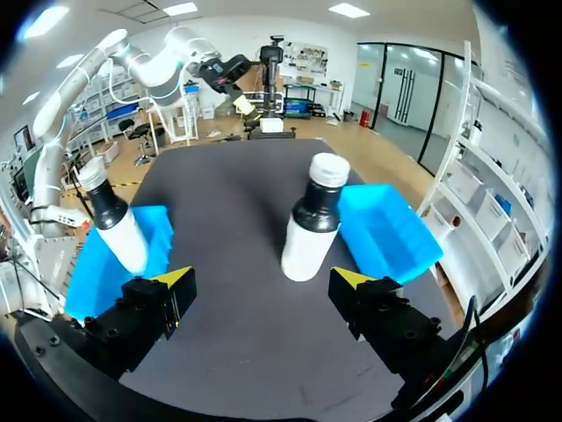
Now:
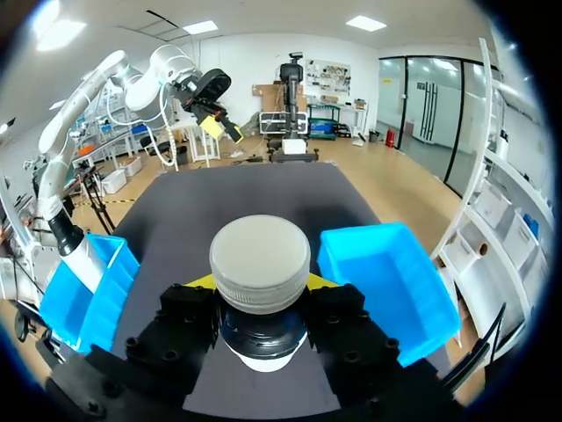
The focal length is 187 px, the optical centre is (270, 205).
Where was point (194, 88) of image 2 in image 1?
[220, 69]
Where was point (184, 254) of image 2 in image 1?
[216, 217]
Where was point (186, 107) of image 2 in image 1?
[218, 86]
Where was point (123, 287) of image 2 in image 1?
[165, 255]
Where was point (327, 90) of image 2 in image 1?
[304, 71]
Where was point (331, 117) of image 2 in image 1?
[306, 97]
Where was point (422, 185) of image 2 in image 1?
[396, 163]
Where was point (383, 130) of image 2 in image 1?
[357, 111]
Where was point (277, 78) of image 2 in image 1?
[257, 59]
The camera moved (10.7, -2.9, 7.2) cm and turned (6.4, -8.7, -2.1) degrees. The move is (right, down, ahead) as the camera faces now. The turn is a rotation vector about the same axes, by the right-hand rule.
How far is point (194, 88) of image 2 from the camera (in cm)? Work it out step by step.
Match in image 1: (220, 69)
Lens distortion: too large to triangulate
Depth by eye ~ 31.4 cm
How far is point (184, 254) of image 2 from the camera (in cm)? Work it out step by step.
Match in image 1: (216, 217)
Lens distortion: too large to triangulate
Depth by eye ~ 32.7 cm
